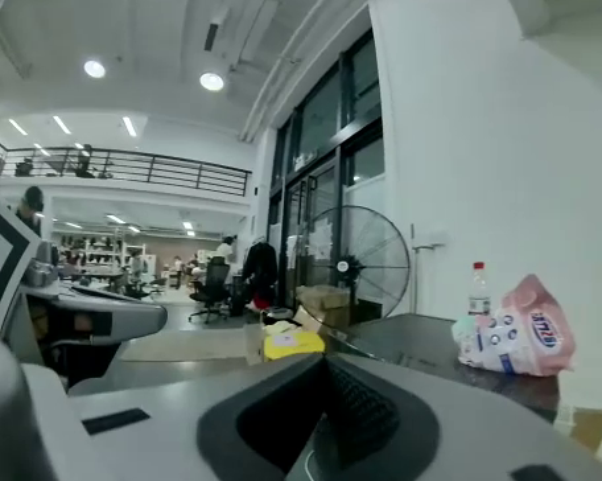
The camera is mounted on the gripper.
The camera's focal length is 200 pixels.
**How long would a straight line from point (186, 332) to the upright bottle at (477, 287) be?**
3.13 m.

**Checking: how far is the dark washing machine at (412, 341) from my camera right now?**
0.45 m.

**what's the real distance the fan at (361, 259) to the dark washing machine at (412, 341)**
0.78 m.

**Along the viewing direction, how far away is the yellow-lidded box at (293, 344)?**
1.13 m.

